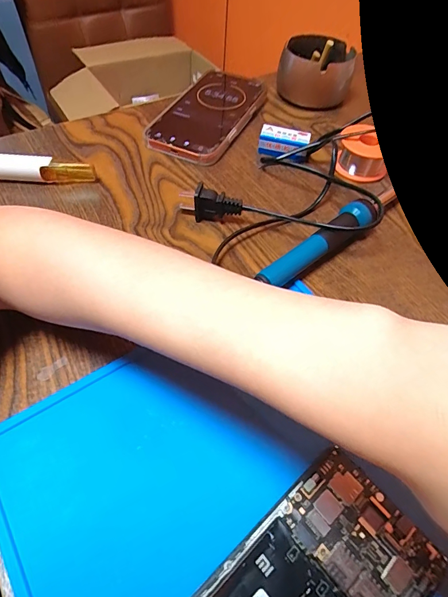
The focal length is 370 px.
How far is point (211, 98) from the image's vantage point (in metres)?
0.42

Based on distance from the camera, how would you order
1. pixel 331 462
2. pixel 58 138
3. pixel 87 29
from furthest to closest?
pixel 87 29 > pixel 58 138 > pixel 331 462

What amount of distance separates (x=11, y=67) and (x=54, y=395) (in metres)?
1.38

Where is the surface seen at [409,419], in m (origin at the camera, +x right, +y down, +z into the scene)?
(0.052, 0.034, 0.105)

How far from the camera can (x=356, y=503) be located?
0.614ft

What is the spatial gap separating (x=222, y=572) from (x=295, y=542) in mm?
37

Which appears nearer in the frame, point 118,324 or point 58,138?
point 118,324

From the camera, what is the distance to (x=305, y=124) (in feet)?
1.39

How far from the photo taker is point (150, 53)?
0.93 meters

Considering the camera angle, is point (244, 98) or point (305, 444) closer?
point (305, 444)

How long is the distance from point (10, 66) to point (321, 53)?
1.17 m

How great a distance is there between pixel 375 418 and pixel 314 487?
0.340ft

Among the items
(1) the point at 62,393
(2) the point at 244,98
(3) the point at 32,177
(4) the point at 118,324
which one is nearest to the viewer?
(4) the point at 118,324

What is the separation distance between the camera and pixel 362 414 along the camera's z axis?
109 millimetres

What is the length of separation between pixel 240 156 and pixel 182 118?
8.1 cm

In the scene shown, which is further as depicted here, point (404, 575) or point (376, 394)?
point (404, 575)

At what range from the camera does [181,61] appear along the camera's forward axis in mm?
971

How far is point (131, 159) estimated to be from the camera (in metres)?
0.36

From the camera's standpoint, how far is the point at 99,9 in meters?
1.07

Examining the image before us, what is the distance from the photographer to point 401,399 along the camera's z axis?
0.348 feet

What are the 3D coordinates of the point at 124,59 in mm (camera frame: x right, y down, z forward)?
(-244, -589, 915)

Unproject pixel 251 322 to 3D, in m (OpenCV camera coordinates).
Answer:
(0.010, 0.009, 0.133)

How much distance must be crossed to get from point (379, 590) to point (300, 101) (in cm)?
45.5
